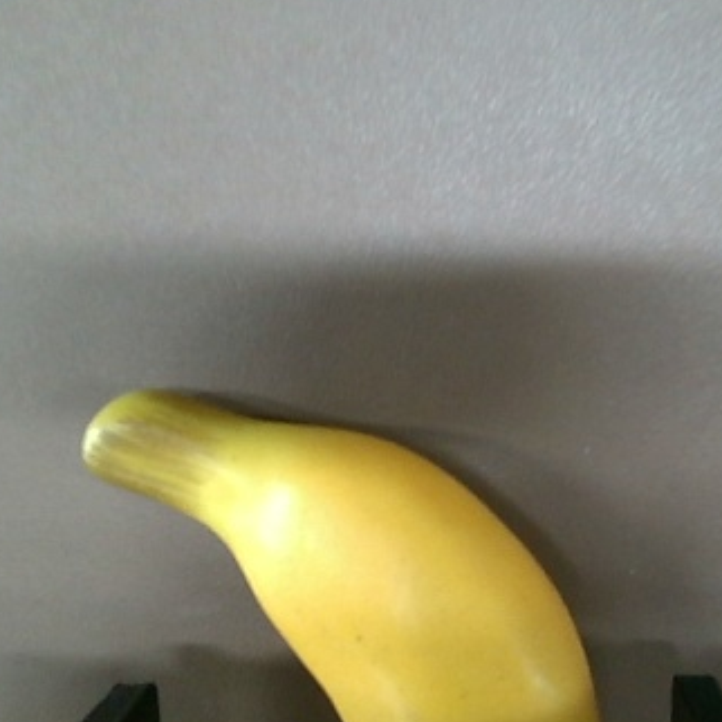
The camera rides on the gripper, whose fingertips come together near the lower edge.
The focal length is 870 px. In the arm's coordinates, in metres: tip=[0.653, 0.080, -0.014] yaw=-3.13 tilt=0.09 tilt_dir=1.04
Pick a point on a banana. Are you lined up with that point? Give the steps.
Banana: pixel (427, 619)
Spot straight below the gripper: (420, 699)
Error right in the picture ≈ 0.005 m
Error up in the picture ≈ 0.032 m
Picture right, in the arm's axes = (cos(yaw), sin(yaw)) = (cos(-3.13), sin(-3.13)) = (-1.000, -0.012)
Picture up, in the arm's axes = (-sin(yaw), cos(yaw)) = (0.012, -1.000)
Move = error right × picture right + error up × picture up = 0.005 × (-1.000, -0.012) + 0.032 × (0.012, -1.000) = (-0.005, -0.032) m
Target = tip + move = (0.653, 0.080) + (-0.005, -0.032) = (0.648, 0.048) m
Distance to move = √((-0.005)² + (-0.032)²) = 0.032 m
Lined up (within 0.02 m)? 0.032 ≥ 0.02, so no
